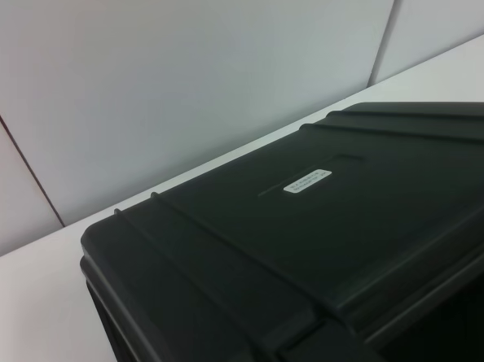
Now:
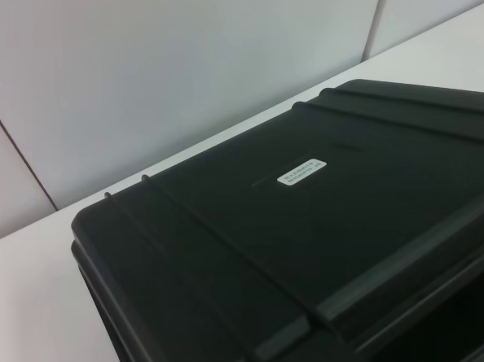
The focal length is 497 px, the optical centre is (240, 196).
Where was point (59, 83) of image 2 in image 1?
[73, 102]
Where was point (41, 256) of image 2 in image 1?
[47, 272]
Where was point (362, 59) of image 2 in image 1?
[368, 85]
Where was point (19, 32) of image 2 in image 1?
[36, 53]
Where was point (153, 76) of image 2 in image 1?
[164, 98]
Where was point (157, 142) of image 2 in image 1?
[165, 161]
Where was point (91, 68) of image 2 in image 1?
[104, 89]
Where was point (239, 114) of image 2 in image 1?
[247, 135]
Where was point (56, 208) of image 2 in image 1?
[63, 224]
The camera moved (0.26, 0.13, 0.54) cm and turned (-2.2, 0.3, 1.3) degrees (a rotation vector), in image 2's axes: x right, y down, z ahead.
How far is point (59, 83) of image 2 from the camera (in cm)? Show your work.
Match in image 1: (73, 102)
Lens distortion: small
Without the rotation = (73, 102) rotated by (2.2, -0.3, -1.3) degrees = (66, 86)
Shift in x = 66 − 59 = 7 px, too small to triangulate
Depth by eye ≈ 37.9 cm
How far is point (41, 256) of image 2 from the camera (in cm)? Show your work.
Match in image 1: (47, 272)
Lens distortion: small
Without the rotation = (47, 272) rotated by (2.2, -0.3, -1.3) degrees = (47, 257)
Shift in x = 47 − 41 = 6 px, too small to triangulate
Depth by eye ≈ 45.4 cm
